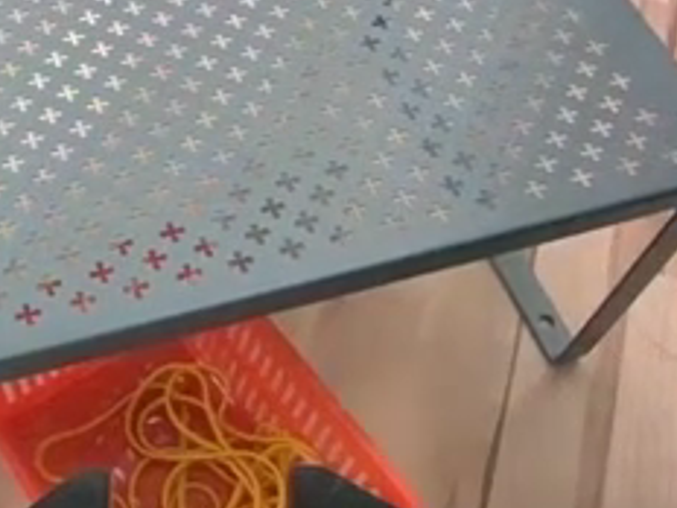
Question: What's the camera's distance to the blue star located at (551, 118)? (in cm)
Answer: I'd need a view that shows the blue star, and this one doesn't.

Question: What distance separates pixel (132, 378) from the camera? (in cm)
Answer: 38.5 centimeters.

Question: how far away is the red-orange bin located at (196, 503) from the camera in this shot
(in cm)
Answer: 36.2 centimeters.

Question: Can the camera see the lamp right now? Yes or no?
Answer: No.

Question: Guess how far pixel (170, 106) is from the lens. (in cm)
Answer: 30.3 centimeters.

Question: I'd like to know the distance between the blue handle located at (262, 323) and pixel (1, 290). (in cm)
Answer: I don't see the blue handle anywhere in the frame.

